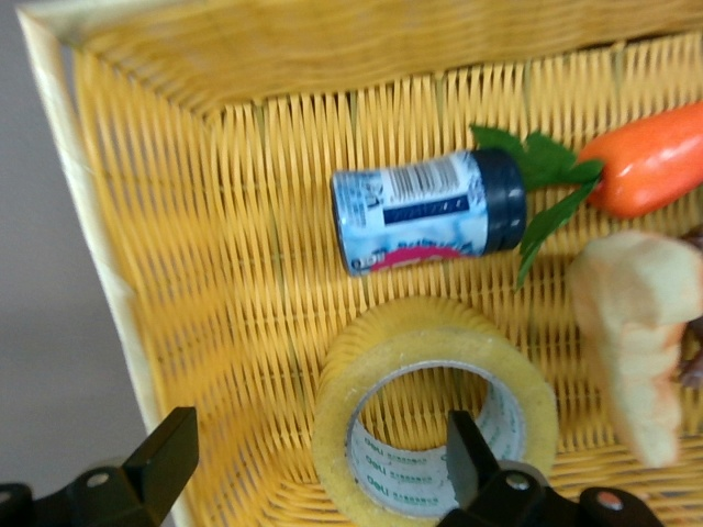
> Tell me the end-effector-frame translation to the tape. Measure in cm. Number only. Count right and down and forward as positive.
[+2.5, +5.3, +3.8]
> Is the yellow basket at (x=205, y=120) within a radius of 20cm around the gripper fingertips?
Yes
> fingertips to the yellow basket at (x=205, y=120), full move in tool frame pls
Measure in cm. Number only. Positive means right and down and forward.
[-5.9, -12.3, +5.2]
